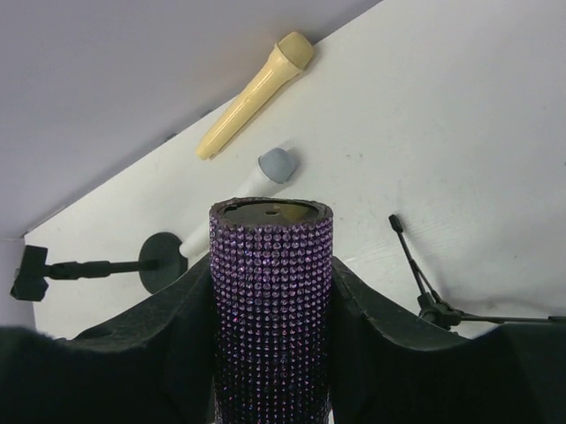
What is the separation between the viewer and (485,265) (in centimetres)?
40.1

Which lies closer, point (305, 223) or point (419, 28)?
point (305, 223)

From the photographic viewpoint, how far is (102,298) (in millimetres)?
747

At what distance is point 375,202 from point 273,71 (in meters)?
0.221

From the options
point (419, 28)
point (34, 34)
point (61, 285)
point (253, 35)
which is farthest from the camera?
point (61, 285)

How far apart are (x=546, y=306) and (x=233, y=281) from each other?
390 mm

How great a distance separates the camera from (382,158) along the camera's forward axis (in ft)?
1.533

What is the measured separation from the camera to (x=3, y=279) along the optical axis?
2.946 ft

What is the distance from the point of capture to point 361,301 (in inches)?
3.65

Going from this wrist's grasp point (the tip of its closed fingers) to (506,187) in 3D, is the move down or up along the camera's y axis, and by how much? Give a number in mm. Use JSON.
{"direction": "up", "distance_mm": 43}

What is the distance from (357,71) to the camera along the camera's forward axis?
49.1 cm

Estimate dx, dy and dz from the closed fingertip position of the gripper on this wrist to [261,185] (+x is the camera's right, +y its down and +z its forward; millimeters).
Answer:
(-25, -54, 363)

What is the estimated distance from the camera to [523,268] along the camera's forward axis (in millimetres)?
384

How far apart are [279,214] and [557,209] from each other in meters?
0.378

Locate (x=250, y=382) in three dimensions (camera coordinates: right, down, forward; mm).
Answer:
(-8, 44, 99)

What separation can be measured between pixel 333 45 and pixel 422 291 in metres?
0.334

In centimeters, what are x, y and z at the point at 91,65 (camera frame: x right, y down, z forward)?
(-23.6, -18.0, 46.6)

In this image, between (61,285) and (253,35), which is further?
(61,285)

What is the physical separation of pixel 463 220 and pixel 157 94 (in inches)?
17.41

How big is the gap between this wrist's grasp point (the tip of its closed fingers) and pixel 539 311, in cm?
34.9

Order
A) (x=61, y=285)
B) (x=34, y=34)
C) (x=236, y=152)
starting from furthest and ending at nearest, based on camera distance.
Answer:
1. (x=61, y=285)
2. (x=236, y=152)
3. (x=34, y=34)

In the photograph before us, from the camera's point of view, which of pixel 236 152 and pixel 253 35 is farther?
pixel 236 152

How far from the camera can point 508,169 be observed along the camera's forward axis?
15.60 inches

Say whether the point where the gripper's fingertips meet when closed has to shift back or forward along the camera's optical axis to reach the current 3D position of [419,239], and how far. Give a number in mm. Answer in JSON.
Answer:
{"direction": "forward", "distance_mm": 290}

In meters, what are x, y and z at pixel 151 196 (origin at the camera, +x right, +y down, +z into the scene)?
(-0.236, -0.028, 0.687)

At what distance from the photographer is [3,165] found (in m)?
0.625

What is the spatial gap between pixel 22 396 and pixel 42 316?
1005mm
